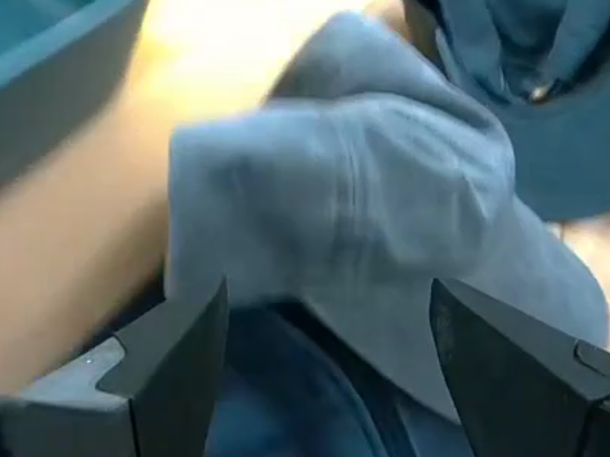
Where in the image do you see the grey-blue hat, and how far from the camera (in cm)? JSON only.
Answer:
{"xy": [352, 196], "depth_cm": 16.0}

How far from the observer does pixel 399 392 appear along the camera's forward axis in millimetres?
194

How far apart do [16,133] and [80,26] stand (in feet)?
0.163

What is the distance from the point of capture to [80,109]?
0.215 m

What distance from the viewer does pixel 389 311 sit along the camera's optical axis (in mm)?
182

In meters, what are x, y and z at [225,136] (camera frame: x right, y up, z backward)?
(-0.023, 0.027, -0.143)

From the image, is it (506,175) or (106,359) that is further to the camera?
(506,175)

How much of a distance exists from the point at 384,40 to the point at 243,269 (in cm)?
14.1

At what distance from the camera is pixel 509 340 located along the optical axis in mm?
77

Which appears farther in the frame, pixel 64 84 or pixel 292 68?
pixel 292 68

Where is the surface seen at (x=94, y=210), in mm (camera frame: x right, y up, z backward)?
(-88, 8, -203)

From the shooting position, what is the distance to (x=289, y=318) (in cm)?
17.0

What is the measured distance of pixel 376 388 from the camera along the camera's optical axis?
7.22 inches

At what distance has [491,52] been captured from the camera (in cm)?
34.9

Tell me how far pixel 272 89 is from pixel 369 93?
0.050 metres

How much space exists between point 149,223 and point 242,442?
0.319 ft

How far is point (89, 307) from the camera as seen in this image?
0.598 feet
